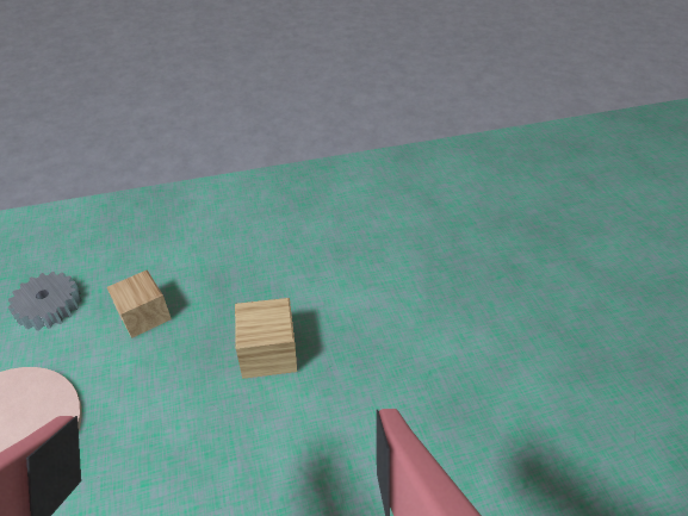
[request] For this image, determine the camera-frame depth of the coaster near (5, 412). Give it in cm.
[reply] approx. 33.3 cm
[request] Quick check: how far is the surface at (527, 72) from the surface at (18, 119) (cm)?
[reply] approx. 230.4 cm
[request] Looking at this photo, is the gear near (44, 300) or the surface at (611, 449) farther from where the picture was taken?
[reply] the gear near (44, 300)
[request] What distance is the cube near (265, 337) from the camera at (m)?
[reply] approx. 0.337 m
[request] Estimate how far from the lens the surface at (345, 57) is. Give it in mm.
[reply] approx. 2616 mm
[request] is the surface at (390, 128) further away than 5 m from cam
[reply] nope
